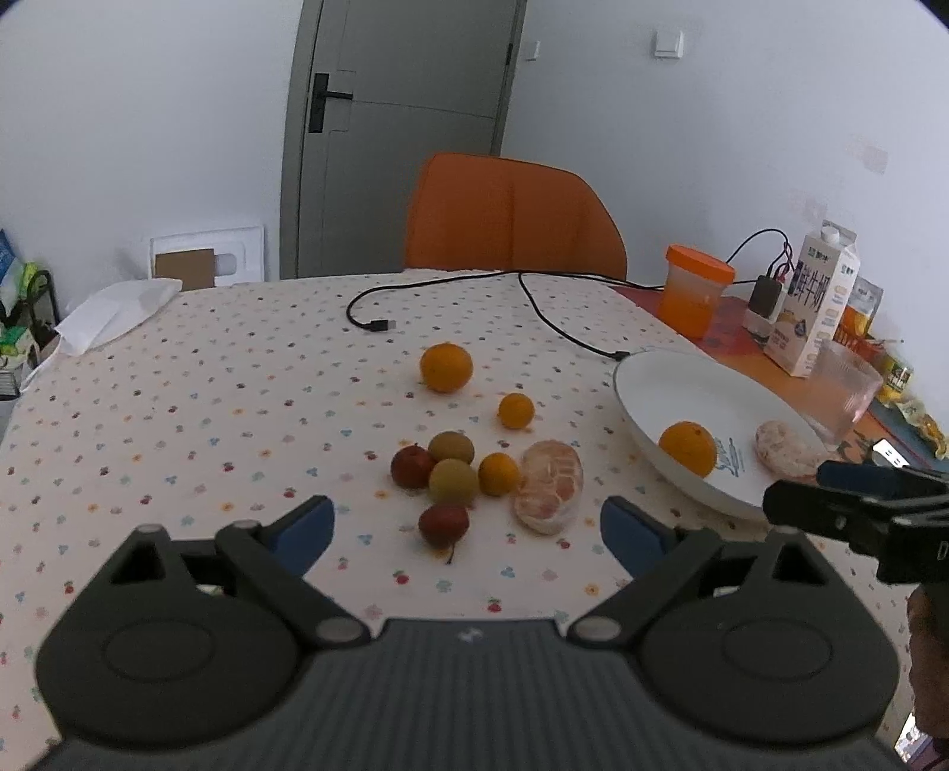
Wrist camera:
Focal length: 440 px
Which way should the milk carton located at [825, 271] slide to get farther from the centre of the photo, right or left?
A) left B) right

B) right

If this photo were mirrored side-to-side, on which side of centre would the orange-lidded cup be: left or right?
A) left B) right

A) left

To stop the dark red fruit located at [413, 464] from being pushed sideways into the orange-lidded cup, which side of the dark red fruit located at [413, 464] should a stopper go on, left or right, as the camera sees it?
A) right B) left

A) right

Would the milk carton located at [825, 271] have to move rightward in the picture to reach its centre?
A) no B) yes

A) no

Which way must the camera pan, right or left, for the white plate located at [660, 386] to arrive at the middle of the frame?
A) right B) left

A) right

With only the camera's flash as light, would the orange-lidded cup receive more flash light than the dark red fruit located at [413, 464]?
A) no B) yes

A) no

